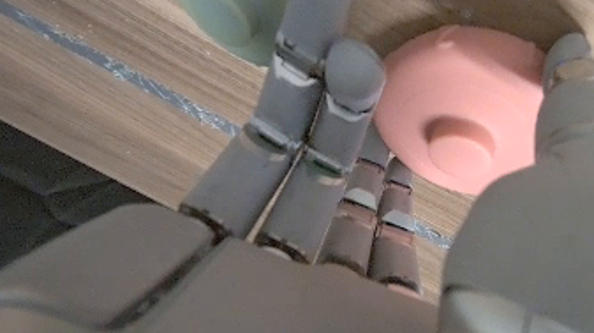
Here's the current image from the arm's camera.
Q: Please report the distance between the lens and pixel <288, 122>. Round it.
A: 0.10 meters
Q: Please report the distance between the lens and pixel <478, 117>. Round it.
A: 0.12 meters
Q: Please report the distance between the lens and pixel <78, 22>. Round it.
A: 0.26 meters
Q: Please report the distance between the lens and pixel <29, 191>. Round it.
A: 0.50 meters
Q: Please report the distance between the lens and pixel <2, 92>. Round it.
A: 0.44 meters
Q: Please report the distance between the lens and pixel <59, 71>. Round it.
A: 0.34 meters
